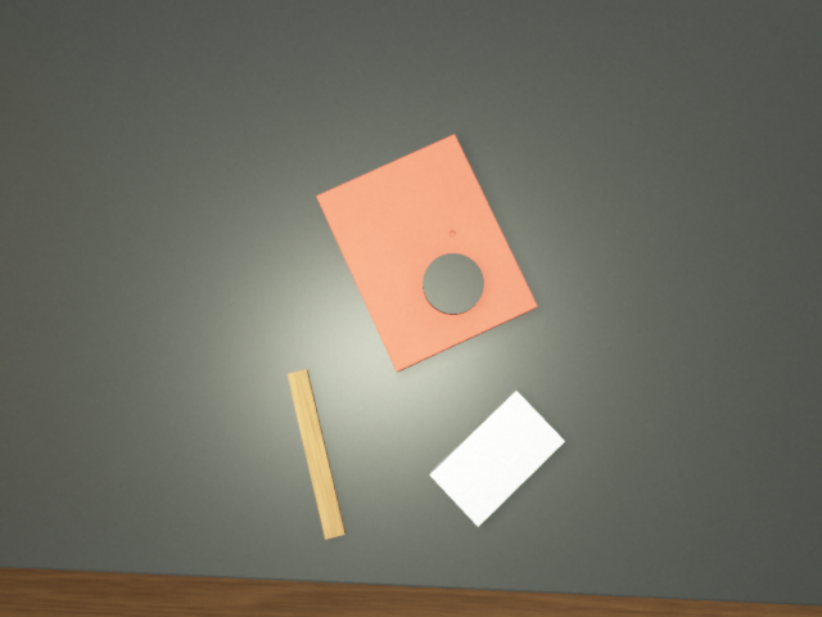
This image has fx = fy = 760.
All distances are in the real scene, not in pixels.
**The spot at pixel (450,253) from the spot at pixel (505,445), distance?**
~6.4 inches.

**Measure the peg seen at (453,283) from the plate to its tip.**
~0.3 inches.

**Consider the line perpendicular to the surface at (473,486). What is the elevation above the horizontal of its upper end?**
~90°.

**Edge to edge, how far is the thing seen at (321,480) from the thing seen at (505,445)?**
~3.1 inches.

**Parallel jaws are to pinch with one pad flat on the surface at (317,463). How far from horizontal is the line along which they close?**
~90°.

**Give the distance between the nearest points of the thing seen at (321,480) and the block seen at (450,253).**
~2.7 inches.

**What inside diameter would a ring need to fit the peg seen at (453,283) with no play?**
~2.0 inches.

